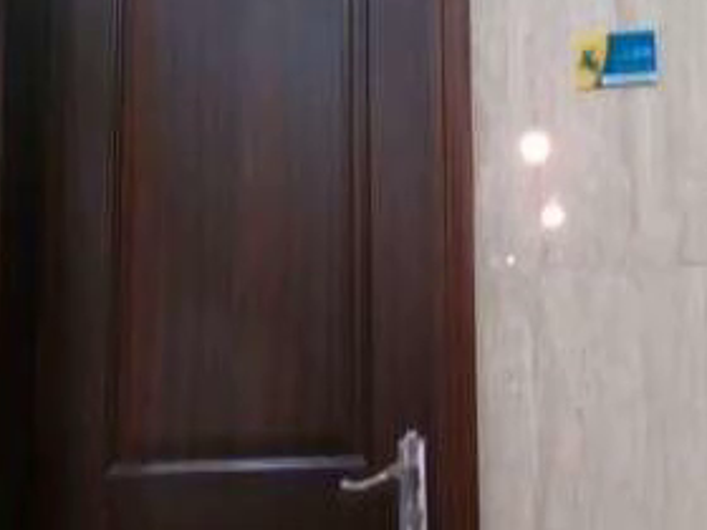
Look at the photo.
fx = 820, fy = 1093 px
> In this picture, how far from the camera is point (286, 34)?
144 cm
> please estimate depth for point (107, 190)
149 cm
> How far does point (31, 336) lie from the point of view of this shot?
147 cm
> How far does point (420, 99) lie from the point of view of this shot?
136 cm
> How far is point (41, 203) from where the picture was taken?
151 cm
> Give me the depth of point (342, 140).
139 cm
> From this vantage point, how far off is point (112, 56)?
152 cm
